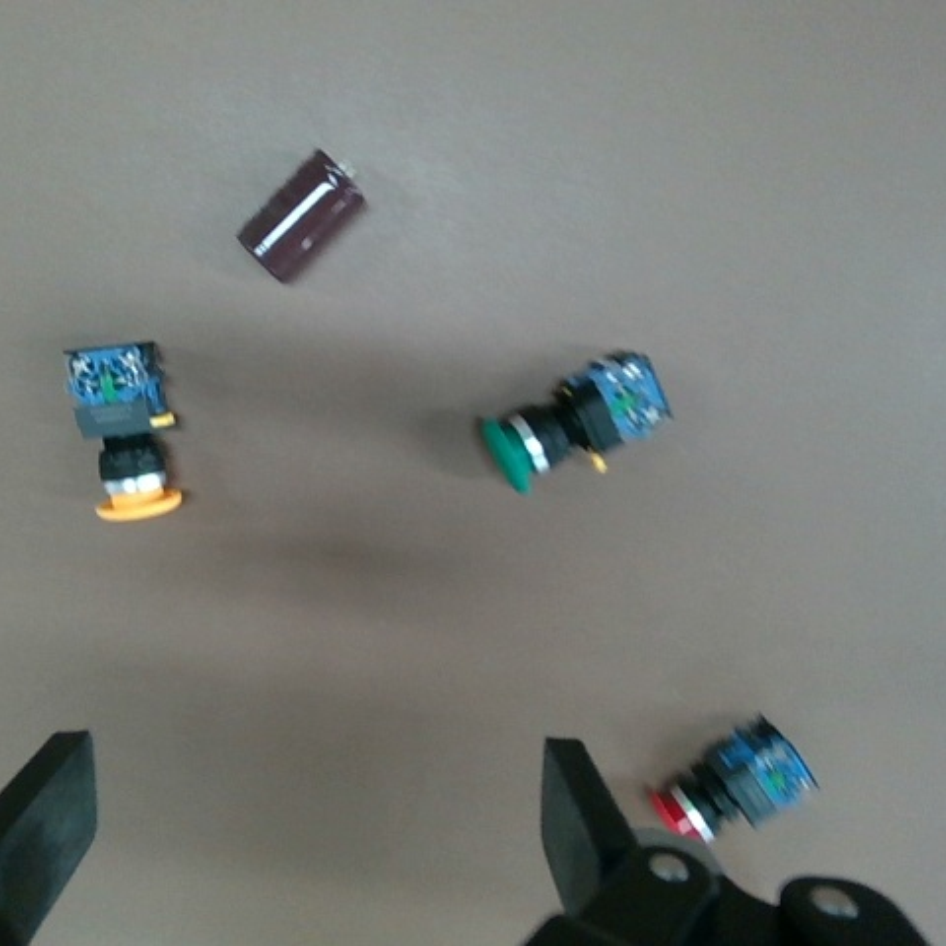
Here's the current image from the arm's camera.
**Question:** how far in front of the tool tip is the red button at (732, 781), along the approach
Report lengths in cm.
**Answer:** 21.4 cm

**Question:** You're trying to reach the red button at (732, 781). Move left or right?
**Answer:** right

